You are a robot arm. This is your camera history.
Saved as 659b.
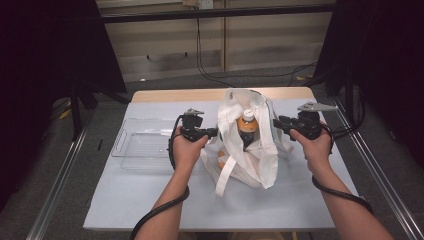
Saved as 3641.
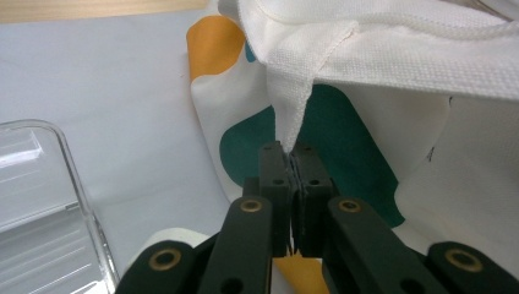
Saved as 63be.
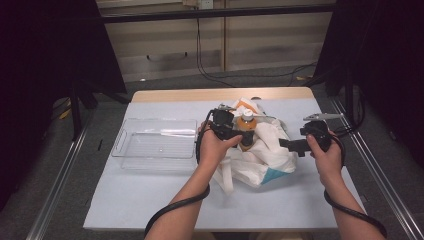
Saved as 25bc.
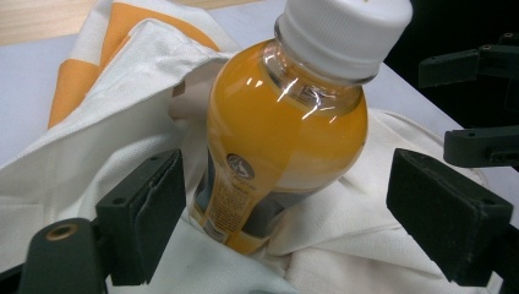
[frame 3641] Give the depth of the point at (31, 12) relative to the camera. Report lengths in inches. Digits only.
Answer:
10.0
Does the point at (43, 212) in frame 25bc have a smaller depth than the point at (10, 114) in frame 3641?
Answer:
Yes
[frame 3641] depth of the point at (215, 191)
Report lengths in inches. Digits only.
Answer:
7.6
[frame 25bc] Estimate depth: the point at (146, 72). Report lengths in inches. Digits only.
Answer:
5.3
